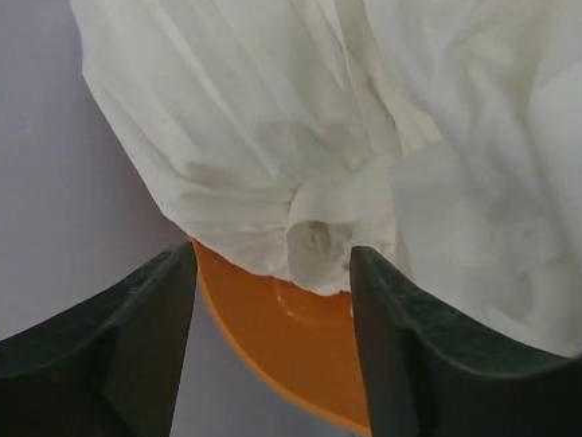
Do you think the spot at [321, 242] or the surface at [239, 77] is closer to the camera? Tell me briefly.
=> The surface at [239, 77], by the look of it.
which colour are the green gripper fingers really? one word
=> Black
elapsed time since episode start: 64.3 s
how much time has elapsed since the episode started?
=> 64.3 s
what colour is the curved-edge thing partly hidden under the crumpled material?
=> orange
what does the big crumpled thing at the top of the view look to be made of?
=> It looks like thin, soft fabric or tissue-like material.
